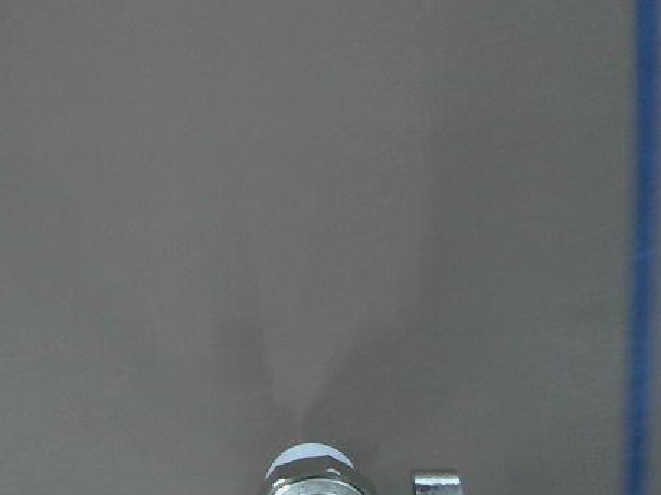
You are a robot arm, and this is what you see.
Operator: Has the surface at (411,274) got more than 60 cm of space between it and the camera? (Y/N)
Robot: N
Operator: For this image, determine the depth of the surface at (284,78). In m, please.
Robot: Close to 0.235 m.
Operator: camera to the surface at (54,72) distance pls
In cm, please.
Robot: 22.1 cm or so.
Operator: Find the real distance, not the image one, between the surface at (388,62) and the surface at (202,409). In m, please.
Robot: About 0.144 m, straight-line.
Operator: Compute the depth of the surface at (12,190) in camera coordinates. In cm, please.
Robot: Its depth is about 22.4 cm.
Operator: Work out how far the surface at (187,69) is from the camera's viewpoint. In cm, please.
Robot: It's 22.8 cm away.
